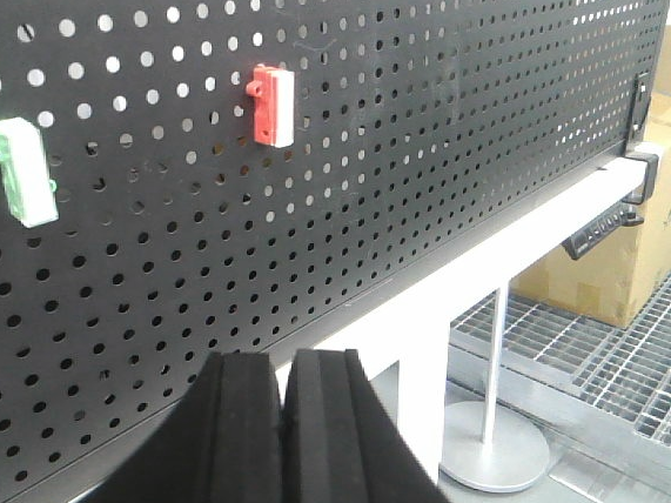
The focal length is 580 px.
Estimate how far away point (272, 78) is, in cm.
28.0
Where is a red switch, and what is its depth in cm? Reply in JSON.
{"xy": [273, 104], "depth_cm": 28.5}
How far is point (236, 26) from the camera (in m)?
0.276
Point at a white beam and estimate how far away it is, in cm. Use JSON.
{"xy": [530, 237], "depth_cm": 53.4}
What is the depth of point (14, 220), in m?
0.232
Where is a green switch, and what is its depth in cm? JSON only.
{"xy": [22, 169], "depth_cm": 21.4}
